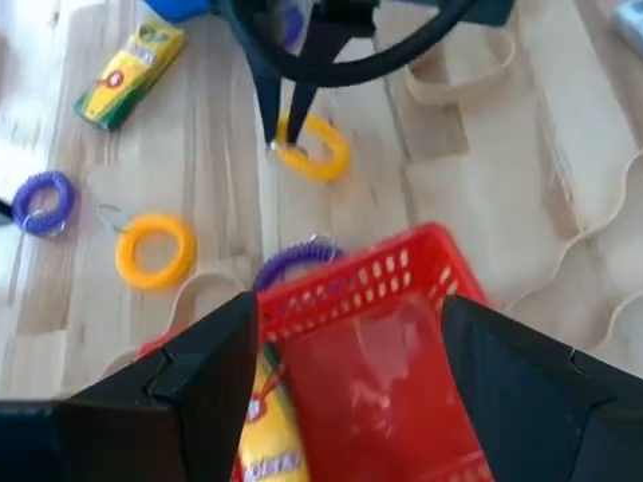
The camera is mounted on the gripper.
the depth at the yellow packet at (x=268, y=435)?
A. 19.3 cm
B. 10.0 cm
A
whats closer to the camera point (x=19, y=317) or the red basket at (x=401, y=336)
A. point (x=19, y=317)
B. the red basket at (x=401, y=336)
B
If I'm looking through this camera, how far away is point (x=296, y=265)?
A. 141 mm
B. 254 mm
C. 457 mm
B
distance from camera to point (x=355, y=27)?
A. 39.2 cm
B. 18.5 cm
B
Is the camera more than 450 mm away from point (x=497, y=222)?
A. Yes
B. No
B
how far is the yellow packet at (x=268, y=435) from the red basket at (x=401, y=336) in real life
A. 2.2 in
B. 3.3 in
B
